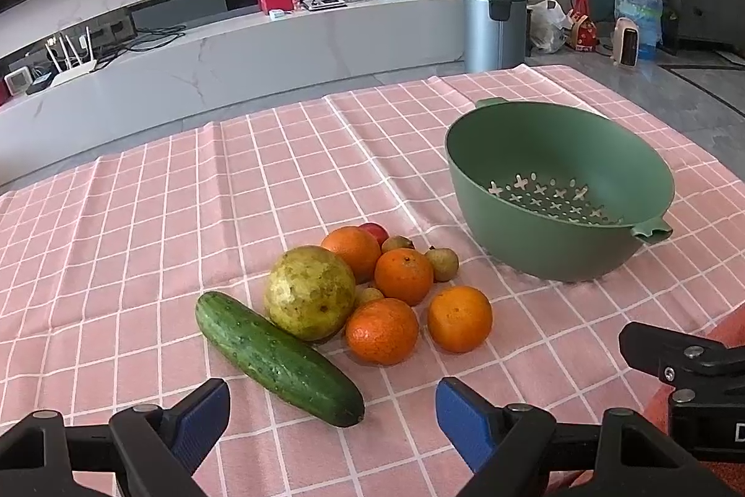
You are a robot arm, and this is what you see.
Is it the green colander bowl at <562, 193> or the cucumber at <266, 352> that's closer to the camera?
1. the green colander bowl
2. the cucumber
2. the cucumber
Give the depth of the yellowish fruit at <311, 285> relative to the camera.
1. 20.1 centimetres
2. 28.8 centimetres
2. 28.8 centimetres
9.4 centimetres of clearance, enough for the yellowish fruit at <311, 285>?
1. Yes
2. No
1. Yes
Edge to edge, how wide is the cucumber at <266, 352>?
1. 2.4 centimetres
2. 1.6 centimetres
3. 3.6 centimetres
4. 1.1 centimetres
3. 3.6 centimetres
